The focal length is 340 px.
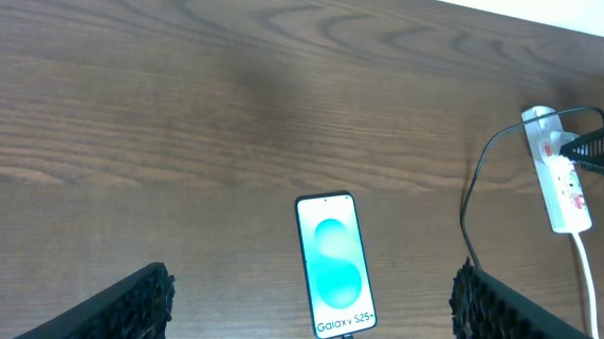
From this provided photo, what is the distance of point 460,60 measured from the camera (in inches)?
22.29

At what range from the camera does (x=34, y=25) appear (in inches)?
15.61

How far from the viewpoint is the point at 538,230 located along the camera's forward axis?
19.88 inches

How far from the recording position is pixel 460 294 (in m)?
0.092

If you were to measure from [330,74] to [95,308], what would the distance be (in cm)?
45.5

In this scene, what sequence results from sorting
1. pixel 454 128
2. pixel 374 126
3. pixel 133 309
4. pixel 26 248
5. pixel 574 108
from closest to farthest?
pixel 133 309, pixel 26 248, pixel 374 126, pixel 454 128, pixel 574 108

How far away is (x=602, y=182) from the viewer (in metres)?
0.575

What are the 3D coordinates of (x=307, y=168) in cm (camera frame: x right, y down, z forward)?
(0.7, -0.2, 43.4)

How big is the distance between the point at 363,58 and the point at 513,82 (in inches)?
11.54

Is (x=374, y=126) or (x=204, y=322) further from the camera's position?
(x=374, y=126)

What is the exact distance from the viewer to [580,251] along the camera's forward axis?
49.6 cm

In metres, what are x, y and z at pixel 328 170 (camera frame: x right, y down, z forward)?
(0.035, 0.001, 0.441)

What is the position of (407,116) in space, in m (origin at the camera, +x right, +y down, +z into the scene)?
(0.157, -0.078, 0.500)

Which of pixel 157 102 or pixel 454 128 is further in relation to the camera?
pixel 454 128

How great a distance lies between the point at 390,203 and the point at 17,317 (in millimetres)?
405

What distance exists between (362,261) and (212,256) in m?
0.173

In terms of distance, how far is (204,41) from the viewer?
44.7 centimetres

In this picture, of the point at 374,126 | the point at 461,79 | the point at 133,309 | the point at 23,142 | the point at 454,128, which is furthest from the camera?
the point at 461,79

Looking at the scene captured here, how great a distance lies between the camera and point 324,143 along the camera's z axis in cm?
45.1

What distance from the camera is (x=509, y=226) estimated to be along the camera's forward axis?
19.37 inches

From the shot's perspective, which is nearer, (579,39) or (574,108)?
(574,108)

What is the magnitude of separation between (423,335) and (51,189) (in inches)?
17.43

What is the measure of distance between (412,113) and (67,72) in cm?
44.4
